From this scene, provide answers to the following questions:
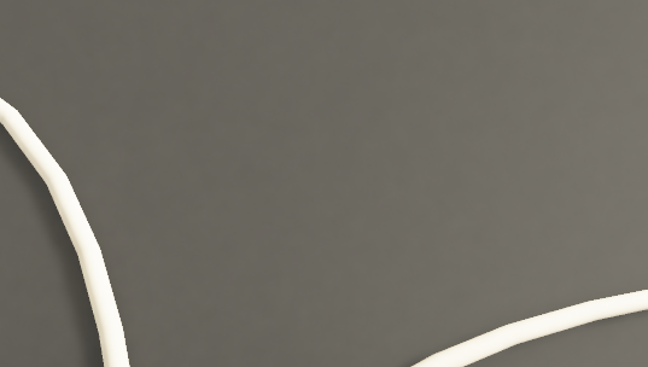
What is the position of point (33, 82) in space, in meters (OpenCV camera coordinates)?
(-0.079, -0.027, 0.139)

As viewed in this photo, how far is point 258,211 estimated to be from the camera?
0.443ft

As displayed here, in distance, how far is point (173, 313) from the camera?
0.117m

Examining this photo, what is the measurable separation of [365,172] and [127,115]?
0.067 m

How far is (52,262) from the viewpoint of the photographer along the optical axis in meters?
0.116

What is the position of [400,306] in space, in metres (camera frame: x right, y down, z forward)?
(0.018, 0.030, 0.131)

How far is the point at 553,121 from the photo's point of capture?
0.574ft

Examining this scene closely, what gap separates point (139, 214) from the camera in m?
0.127

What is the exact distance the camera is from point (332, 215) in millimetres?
140

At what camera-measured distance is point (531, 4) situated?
20.2 centimetres

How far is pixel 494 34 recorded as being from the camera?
190mm

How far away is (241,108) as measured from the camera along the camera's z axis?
150mm

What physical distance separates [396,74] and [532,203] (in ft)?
0.183

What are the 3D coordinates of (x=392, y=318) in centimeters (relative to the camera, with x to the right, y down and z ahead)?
(1.7, 3.3, 12.9)
